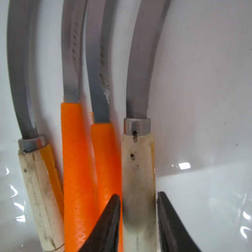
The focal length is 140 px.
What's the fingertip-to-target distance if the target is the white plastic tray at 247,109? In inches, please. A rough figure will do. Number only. 4
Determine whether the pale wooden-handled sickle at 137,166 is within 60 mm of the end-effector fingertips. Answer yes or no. yes
